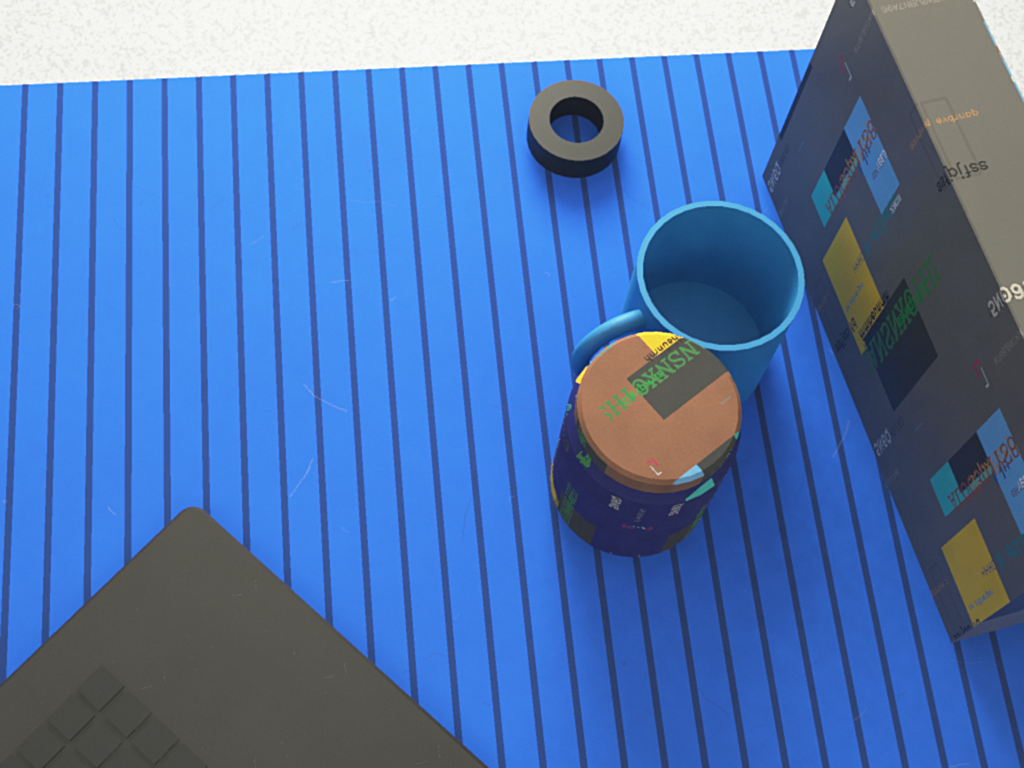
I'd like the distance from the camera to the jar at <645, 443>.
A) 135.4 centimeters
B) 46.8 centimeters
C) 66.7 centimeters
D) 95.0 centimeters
C
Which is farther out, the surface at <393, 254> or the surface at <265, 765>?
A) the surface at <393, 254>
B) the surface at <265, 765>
A
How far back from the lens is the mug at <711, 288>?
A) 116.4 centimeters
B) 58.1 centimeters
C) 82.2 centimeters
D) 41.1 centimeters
C
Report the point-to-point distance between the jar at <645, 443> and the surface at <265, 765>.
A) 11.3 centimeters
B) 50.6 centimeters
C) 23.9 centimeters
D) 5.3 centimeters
C
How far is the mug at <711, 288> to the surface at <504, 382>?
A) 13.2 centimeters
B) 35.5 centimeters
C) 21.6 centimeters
A
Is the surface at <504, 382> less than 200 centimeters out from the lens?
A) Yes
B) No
A
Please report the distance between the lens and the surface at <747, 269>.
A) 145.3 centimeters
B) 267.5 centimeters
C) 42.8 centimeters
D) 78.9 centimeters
D
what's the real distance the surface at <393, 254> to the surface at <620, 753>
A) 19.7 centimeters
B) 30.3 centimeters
B
